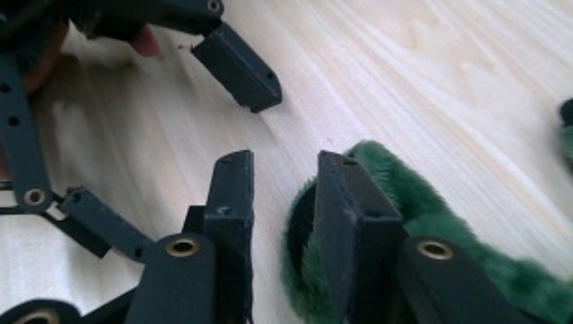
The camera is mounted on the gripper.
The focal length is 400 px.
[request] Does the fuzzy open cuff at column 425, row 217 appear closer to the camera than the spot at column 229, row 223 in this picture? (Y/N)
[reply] N
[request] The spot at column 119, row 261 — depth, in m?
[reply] 0.152 m
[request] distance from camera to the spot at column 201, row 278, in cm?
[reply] 6.1 cm
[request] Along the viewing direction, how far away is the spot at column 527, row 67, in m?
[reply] 0.201 m
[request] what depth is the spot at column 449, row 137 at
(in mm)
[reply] 181 mm
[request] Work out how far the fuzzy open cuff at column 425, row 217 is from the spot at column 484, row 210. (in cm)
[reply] 6.5 cm
